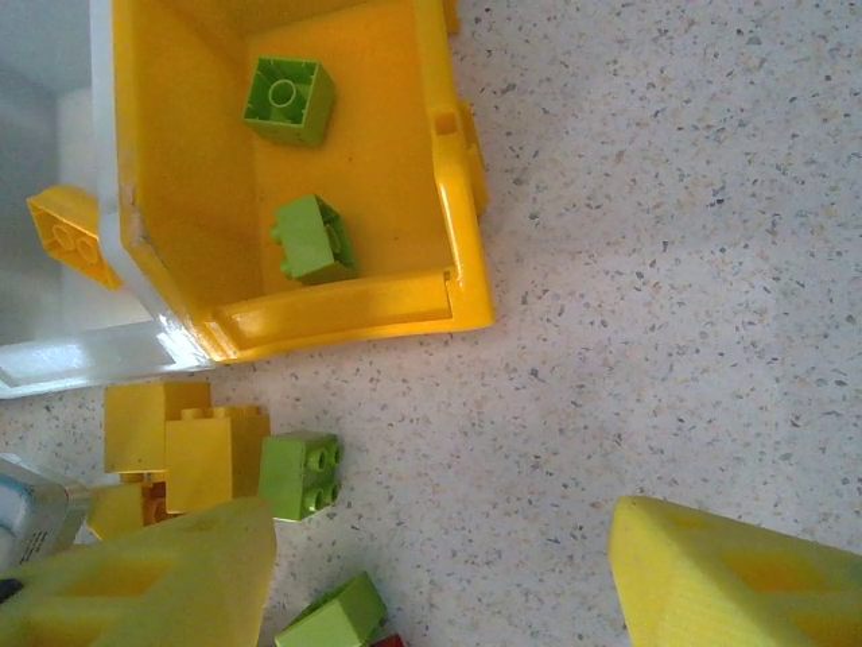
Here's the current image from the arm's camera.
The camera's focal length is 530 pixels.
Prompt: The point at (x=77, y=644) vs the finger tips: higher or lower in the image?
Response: lower

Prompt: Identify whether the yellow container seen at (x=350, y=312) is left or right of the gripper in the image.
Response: left

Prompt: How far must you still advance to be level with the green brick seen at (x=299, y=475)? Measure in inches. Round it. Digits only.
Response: 4

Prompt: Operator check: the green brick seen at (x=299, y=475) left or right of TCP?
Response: left

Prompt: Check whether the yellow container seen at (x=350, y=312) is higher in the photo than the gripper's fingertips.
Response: yes

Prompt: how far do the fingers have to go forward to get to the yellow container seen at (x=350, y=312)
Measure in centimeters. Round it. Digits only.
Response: 12

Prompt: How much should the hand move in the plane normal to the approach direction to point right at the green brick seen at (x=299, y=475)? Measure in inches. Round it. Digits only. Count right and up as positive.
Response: (-2, -3)

